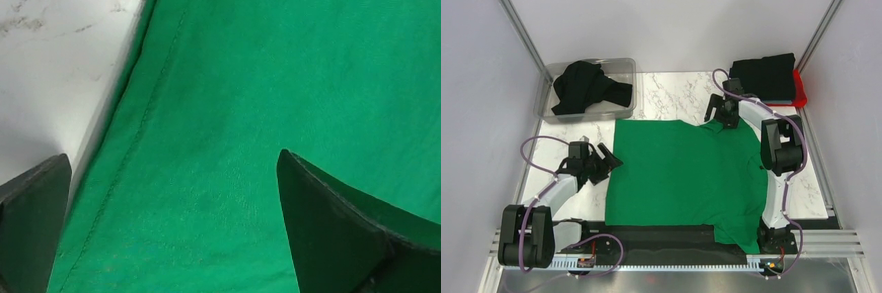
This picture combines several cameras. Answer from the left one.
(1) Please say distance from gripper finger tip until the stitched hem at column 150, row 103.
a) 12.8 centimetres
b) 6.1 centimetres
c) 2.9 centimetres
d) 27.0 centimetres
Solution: c
